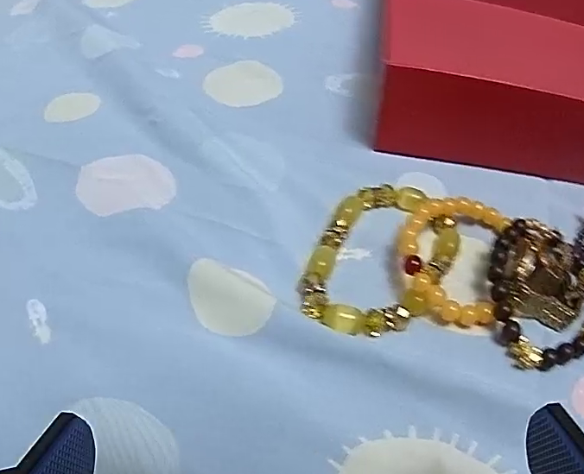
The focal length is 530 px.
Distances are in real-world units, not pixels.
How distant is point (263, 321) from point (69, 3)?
0.346m

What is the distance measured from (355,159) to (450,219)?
58mm

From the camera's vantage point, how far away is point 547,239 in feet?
0.663

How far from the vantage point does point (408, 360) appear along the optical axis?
0.574 feet

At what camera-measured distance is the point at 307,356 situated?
0.176 m

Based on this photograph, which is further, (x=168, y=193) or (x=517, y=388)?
(x=168, y=193)

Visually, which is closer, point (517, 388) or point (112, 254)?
point (517, 388)

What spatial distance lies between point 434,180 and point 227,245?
10.2 centimetres

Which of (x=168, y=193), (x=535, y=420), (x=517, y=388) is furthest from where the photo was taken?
(x=168, y=193)

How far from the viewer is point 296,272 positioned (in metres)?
0.201

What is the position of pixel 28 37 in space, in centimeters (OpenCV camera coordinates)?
(-19.9, -15.2, 34.7)

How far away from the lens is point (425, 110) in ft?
0.759

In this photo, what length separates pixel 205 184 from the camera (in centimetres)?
23.5

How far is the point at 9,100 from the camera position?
287 mm

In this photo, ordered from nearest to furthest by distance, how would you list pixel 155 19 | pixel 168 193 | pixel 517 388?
pixel 517 388, pixel 168 193, pixel 155 19

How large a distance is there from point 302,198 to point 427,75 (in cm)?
7.7

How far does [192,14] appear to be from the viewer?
1.205 feet

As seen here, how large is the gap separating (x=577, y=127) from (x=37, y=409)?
0.829 feet

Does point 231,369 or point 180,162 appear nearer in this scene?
point 231,369

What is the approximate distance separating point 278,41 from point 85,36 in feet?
0.457

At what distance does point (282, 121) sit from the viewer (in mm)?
270

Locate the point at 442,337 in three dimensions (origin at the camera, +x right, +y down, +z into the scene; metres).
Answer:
(0.054, 0.036, 0.184)

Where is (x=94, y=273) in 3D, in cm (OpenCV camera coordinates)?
(-7.7, 1.4, 19.8)
